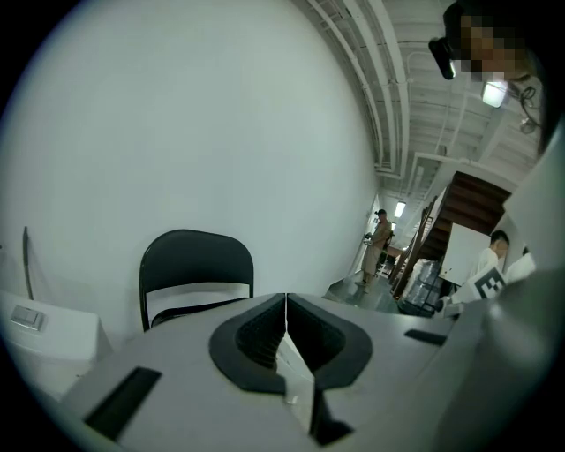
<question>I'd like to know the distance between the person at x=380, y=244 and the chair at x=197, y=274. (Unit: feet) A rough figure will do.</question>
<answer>11</answer>
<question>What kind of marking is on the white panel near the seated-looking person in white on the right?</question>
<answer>A black-and-white square marker pattern</answer>
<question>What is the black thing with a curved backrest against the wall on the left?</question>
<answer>It is a folding chair.</answer>
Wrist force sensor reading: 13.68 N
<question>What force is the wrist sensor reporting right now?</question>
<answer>The wrist force sensor is reporting 13.68 N.</answer>
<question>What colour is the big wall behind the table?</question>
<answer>White</answer>
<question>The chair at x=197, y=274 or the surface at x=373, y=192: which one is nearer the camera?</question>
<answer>chair at x=197, y=274</answer>
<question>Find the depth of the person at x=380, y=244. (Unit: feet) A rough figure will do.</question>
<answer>9</answer>
